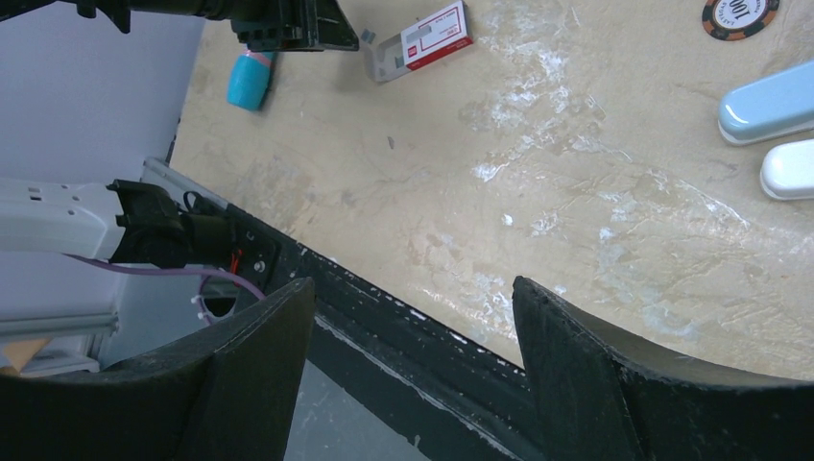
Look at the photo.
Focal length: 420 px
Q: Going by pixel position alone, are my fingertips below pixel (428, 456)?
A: No.
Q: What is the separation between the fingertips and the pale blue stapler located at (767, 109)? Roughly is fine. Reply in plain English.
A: Straight-line range from the fingertips to the pale blue stapler located at (767, 109): 234 mm.
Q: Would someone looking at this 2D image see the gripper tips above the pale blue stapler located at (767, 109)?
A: No.
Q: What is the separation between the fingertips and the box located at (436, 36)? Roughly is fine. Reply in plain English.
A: Straight-line range from the fingertips to the box: 315 mm.
